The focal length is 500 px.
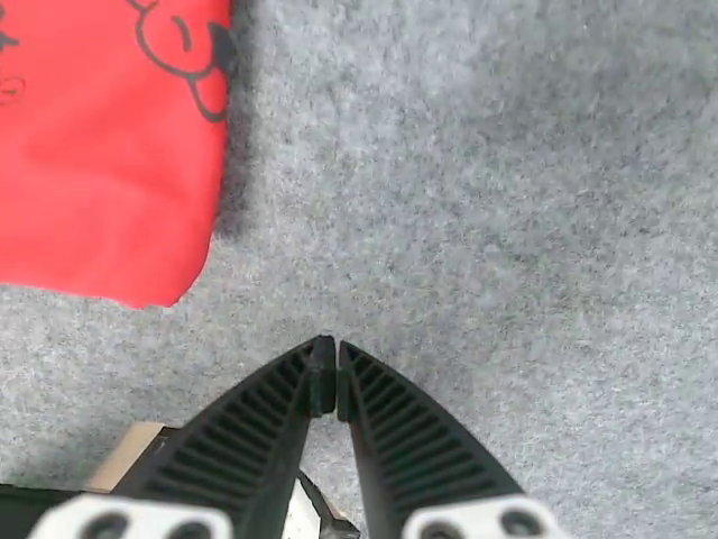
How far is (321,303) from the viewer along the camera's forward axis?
23.5cm

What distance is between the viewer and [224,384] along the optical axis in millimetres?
251

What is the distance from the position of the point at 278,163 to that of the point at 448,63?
7.8 centimetres

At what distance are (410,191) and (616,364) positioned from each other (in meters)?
0.135

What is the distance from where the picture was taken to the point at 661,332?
0.243m

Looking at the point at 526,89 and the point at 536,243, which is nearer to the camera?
the point at 526,89

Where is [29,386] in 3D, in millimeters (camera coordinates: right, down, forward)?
(-169, 58, 251)

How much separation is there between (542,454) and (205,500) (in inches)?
9.13

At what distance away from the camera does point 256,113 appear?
203 mm

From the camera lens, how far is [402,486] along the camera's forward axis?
8.5 cm

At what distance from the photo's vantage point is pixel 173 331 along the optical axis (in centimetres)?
24.0

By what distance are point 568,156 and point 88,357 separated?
238 millimetres

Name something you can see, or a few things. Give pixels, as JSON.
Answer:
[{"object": "red shirt", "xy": [107, 146]}]

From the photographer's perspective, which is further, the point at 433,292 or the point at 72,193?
the point at 433,292

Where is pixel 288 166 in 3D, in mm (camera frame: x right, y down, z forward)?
(-34, -43, 211)

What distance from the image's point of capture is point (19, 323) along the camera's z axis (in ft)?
0.779

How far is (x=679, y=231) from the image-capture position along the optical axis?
0.733 ft

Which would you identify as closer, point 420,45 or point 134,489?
point 134,489
